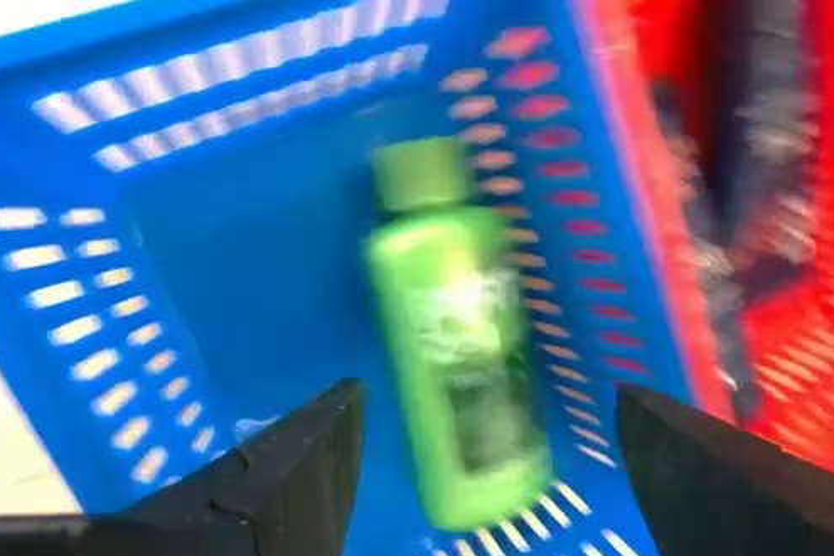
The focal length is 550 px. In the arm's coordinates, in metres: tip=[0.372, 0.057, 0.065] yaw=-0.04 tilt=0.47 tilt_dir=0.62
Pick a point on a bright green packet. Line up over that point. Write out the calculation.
Bright green packet: pixel (455, 388)
Where the gripper would land: (453, 383)
Error right in the picture ≈ 0.000 m
Error up in the picture ≈ -0.001 m
Picture right, in the arm's axes = (cos(yaw), sin(yaw)) = (cos(-0.04), sin(-0.04)) = (0.999, -0.040)
Picture up, in the arm's axes = (-sin(yaw), cos(yaw)) = (0.040, 0.999)
Move = error right * picture right + error up * picture up = 0.000 * (0.999, -0.040) + (-0.001) * (0.040, 0.999) = (0.000, -0.001) m
Target = tip + move = (0.372, 0.057) + (0.000, -0.001) = (0.372, 0.056) m
Length of the move = sqrt(0.000^2 + (-0.001)^2) = 0.001 m
Lined up already (within 0.02 m)? 0.001 < 0.02, so yes
